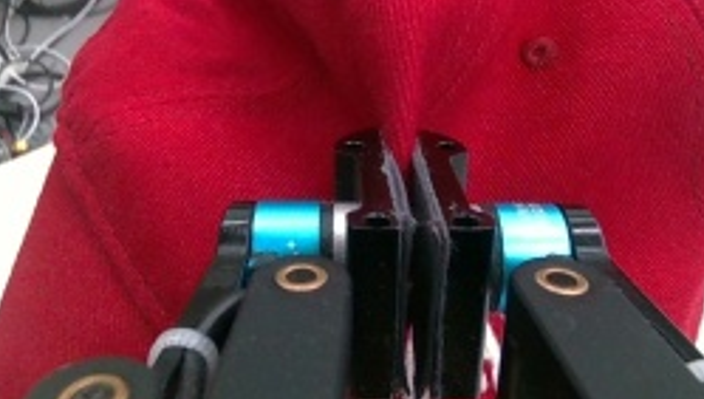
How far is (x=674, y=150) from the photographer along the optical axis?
0.135 m

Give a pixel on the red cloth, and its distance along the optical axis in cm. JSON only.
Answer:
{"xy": [414, 117], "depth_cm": 11.4}

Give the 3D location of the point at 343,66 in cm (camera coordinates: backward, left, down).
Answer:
(-12.5, 0.2, -2.7)

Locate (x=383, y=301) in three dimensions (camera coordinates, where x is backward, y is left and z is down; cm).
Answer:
(-8.3, -0.4, 1.3)

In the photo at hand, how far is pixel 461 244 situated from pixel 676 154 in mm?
80

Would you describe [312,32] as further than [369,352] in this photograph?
Yes

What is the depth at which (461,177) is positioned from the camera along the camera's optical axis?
4.17 inches

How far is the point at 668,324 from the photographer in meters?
0.071

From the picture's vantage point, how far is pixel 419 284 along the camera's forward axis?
0.284 feet

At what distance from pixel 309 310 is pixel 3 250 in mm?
238

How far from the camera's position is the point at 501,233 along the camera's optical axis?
8.5 cm

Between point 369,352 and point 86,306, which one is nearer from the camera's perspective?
point 369,352

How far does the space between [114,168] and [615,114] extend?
4.26 inches

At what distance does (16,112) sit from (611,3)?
1147mm

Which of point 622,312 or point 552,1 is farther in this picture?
point 552,1

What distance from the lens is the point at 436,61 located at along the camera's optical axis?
0.410 feet

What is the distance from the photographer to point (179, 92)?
0.457ft

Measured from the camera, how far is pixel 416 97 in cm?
11.6
